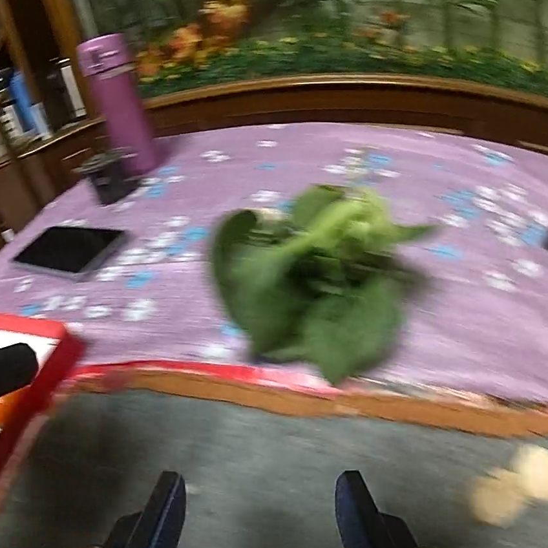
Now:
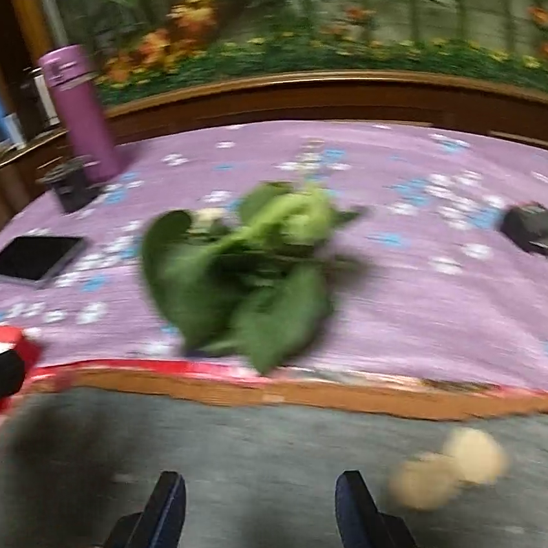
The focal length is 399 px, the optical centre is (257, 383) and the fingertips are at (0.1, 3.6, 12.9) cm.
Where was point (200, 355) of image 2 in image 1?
[264, 361]
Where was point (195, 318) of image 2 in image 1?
[267, 323]
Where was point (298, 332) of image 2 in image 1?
[375, 343]
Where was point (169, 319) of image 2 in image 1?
[237, 322]
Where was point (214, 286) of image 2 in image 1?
[287, 291]
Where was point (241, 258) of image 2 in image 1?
[313, 264]
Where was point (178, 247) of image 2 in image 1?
[242, 247]
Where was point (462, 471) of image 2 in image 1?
[529, 487]
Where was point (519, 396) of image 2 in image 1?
out of view
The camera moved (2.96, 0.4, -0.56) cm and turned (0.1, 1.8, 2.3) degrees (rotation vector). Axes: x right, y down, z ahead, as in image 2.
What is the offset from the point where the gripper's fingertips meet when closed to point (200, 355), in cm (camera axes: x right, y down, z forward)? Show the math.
Match in image 1: (264, 361)
Lens distortion: small
Without the rotation = (264, 361) rotated by (-0.1, -1.8, -2.3) degrees = (251, 362)
Shift in x = 251 - 200 = 51 px
Pixels from centre = 251 - 257 = -6 px
Depth = (focal length × move right - pixels from centre × move ahead) / shift = (399 × 2.96 - (-6) × (-0.56)) / 51 = (1181.04 - 3.36) / 51 = 1177.68 / 51 = 23.1 cm
Right of the camera = (x - centre x) × depth / focal length = (200 - 257) × 23.1 / 399 = -3.3 cm
Down from the camera = (y - centre y) × depth / focal length = (355 - 383) × 23.1 / 399 = -1.6 cm
Offset = (right, down, depth) - fingertips = (-3.3, -1.6, 23.1) - (0.1, 3.6, 12.9) = (-3.4, -5.2, 10.2) cm
Between the fingers? no
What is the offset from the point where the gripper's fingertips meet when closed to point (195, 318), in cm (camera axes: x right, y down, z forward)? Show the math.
Match in image 1: (267, 323)
Lens distortion: small
Without the rotation = (267, 323) rotated by (-0.1, -1.8, -2.3) degrees = (252, 324)
Shift in x = 252 - 195 = 57 px
Pixels from centre = 252 - 257 = -5 px
Depth = (focal length × move right - pixels from centre × move ahead) / shift = (399 × 2.96 - (-5) × (-0.56)) / 57 = (1181.04 - 2.8) / 57 = 1178.24 / 57 = 20.7 cm
Right of the camera = (x - centre x) × depth / focal length = (195 - 257) × 20.7 / 399 = -3.2 cm
Down from the camera = (y - centre y) × depth / focal length = (318 - 383) × 20.7 / 399 = -3.4 cm
Offset = (right, down, depth) - fingertips = (-3.2, -3.4, 20.7) - (0.1, 3.6, 12.9) = (-3.3, -7.0, 7.8) cm
Between the fingers? no
